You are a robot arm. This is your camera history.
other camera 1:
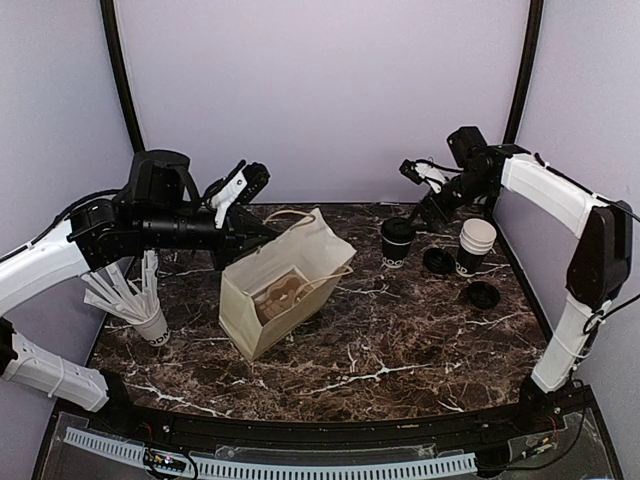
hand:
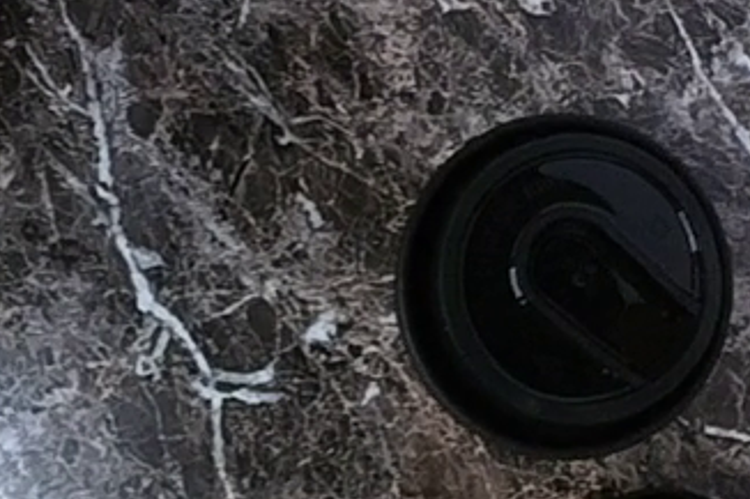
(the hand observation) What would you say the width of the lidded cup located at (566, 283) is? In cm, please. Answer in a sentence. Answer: A gripper closing on the lidded cup located at (566, 283) needs an opening of about 8.2cm.
